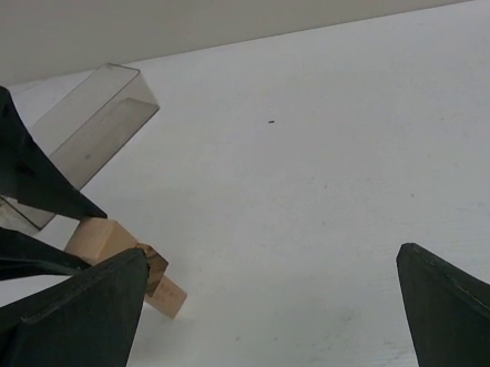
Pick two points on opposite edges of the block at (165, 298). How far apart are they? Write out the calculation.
Real size: about 2.4 cm
Edges: (157, 308), (177, 286)
Apparent size = sqrt((177 - 157)^2 + (308 - 286)^2) = 30 px
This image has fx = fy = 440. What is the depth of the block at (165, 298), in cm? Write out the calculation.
Depth = focal length * real size / apparent size = 440 * 2.4 / 30 = 35.2 cm
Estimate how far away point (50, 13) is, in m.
0.637
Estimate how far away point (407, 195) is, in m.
0.412
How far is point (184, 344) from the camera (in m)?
0.370
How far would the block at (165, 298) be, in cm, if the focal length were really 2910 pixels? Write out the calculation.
Depth = focal length * real size / apparent size = 2910 * 2.4 / 30 = 232.8 cm
